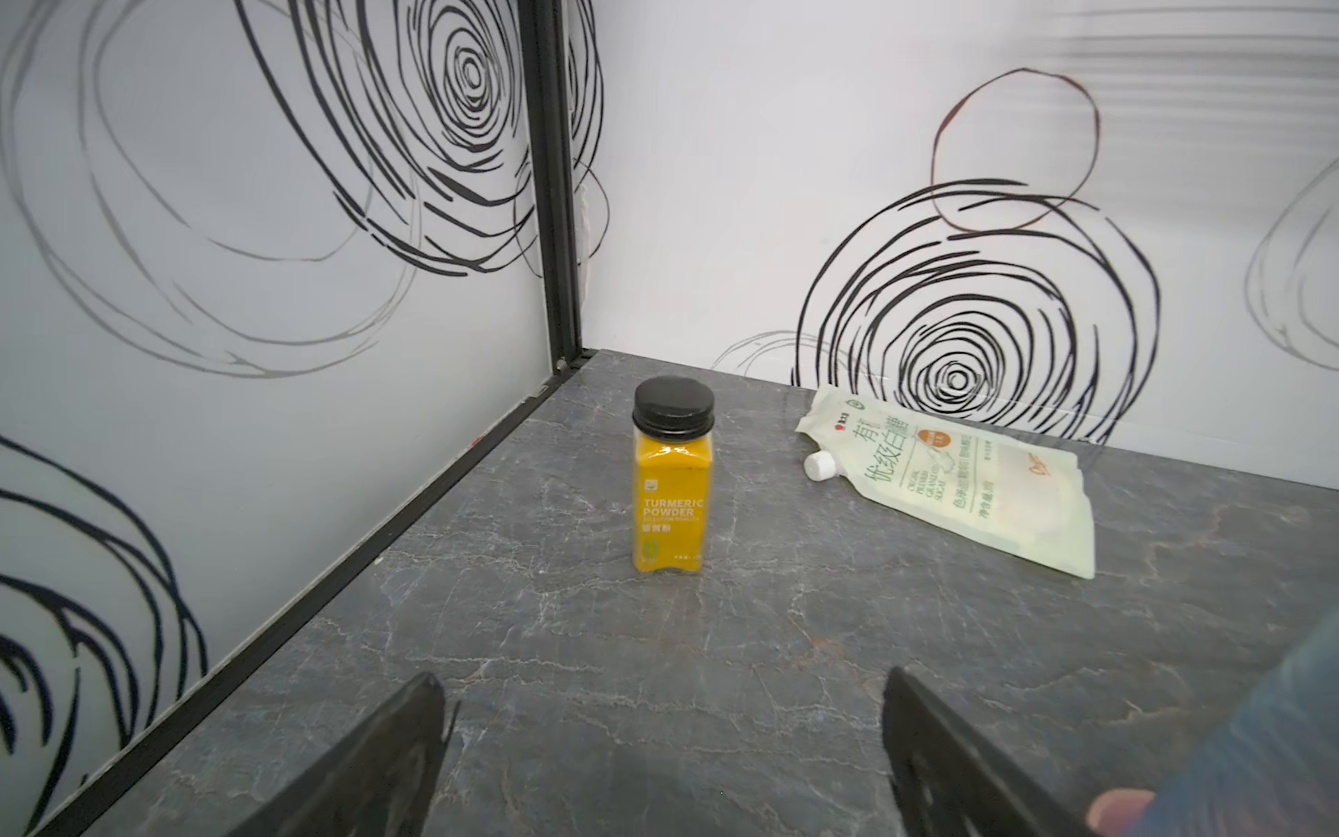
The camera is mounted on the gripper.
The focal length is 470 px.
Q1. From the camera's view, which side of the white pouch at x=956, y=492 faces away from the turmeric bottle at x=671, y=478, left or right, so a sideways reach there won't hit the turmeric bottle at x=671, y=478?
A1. right

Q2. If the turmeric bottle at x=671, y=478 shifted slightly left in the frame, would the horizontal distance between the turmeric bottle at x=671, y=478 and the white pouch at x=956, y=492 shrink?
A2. no

